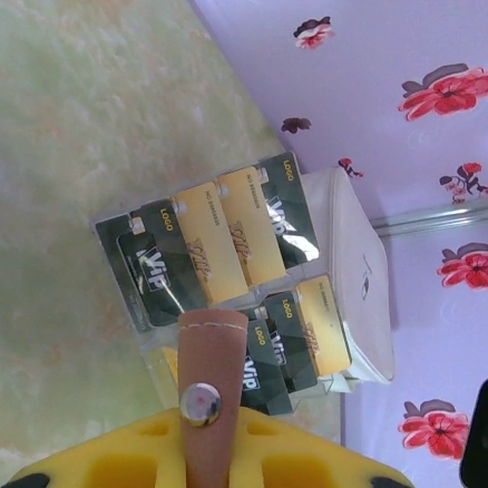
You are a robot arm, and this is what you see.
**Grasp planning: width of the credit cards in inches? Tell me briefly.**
Looks like 1.2 in.

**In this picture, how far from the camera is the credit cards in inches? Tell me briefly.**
Depth: 12.2 in.

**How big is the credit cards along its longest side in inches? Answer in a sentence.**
That's around 3.3 in.

